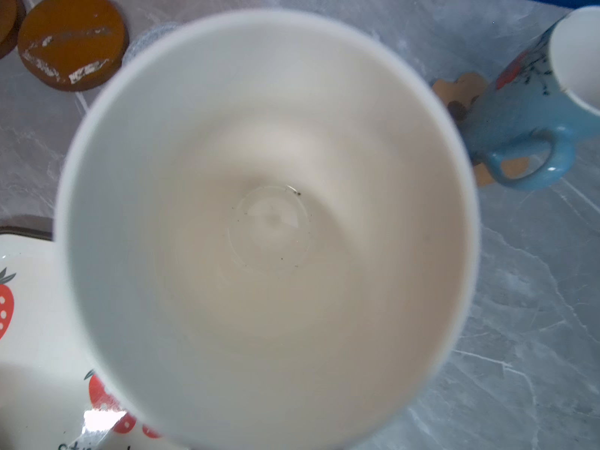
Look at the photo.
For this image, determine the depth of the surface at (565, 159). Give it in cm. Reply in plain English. Along the camera's viewing axis, the surface at (565, 159) is 19.6 cm out.
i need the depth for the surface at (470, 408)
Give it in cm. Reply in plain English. The distance from the camera to the surface at (470, 408) is 25.7 cm.
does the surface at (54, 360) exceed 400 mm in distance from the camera Nope.
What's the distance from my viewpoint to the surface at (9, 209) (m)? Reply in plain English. The distance between the lens and the surface at (9, 209) is 0.213 m.
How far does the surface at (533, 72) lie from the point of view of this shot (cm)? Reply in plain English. In camera coordinates, the surface at (533, 72) has a depth of 19.9 cm.
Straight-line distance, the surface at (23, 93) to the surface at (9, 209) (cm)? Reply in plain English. The distance from the surface at (23, 93) to the surface at (9, 209) is 11.8 cm.
